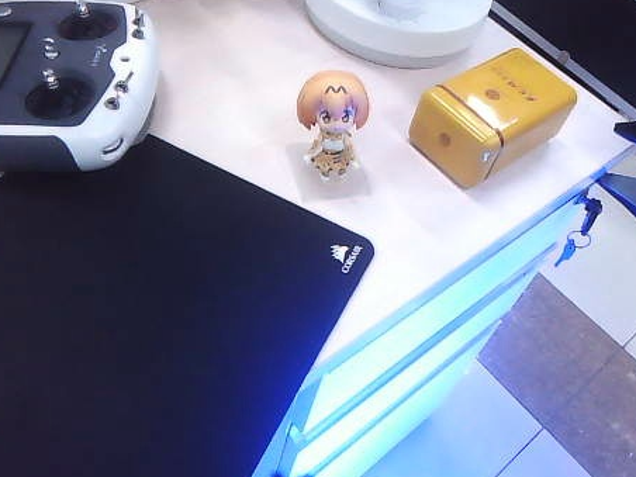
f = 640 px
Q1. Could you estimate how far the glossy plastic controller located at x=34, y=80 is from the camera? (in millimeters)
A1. Roughly 484 mm from the viewpoint.

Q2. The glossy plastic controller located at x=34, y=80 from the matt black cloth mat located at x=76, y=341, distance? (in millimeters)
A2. Roughly 201 mm.

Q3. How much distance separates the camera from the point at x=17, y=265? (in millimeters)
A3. Somewhere near 446 mm.

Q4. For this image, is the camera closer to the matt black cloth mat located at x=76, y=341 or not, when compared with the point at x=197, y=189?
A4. yes

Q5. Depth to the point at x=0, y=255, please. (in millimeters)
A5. Estimated at 449 mm.

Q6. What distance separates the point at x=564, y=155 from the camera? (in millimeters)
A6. Around 613 mm.

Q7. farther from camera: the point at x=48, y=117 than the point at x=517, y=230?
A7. no

